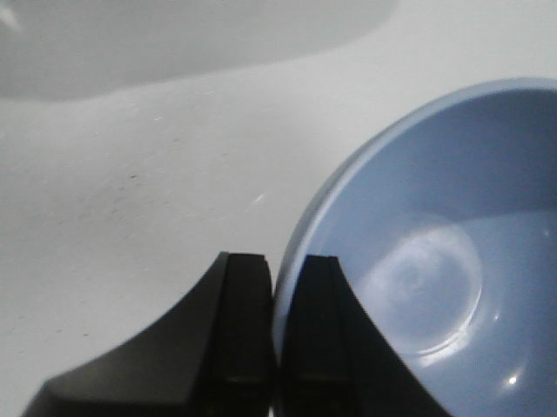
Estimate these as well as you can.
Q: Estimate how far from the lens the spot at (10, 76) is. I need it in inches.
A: 9.4 in.
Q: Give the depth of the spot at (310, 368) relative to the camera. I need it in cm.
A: 7.3 cm.
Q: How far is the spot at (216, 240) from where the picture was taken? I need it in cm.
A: 25.0 cm.
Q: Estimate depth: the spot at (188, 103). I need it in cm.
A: 25.3 cm.
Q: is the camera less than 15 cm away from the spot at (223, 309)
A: Yes.
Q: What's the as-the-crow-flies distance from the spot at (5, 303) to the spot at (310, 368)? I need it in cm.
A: 22.3 cm.
